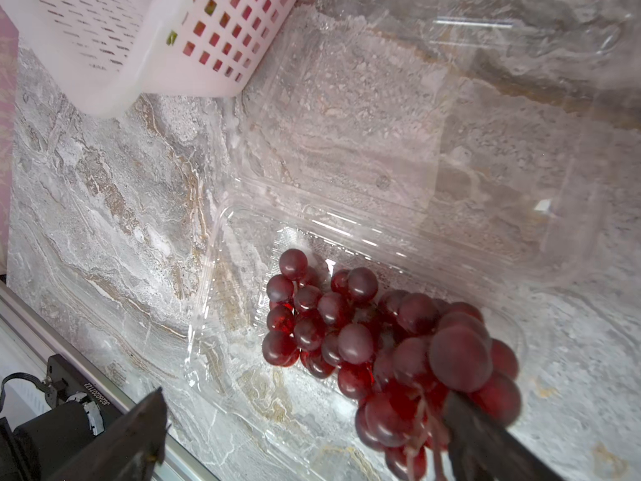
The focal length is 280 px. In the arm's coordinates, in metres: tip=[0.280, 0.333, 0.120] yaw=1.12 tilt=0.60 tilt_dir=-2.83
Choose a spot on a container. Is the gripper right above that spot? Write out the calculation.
Container: at (114, 49)
Going straight down, the gripper lands at: (343, 353)
Offset right in the image ≈ -0.145 m
Offset up in the image ≈ 0.162 m
Image right, in the arm's axes = (cos(yaw), sin(yaw)) = (cos(1.12), sin(1.12)) = (0.436, 0.900)
Image up, in the arm's axes = (-sin(yaw), cos(yaw)) = (-0.900, 0.436)
Move = offset right × image right + offset up × image up = -0.145 × (0.436, 0.900) + 0.162 × (-0.900, 0.436) = (-0.209, -0.060) m
Goal = tip + move = (0.280, 0.333) + (-0.209, -0.060) = (0.071, 0.273) m
Length of the move = √((-0.209)² + (-0.060)²) = 0.217 m
Lined up (within 0.02 m)? 0.217 ≥ 0.02, so no
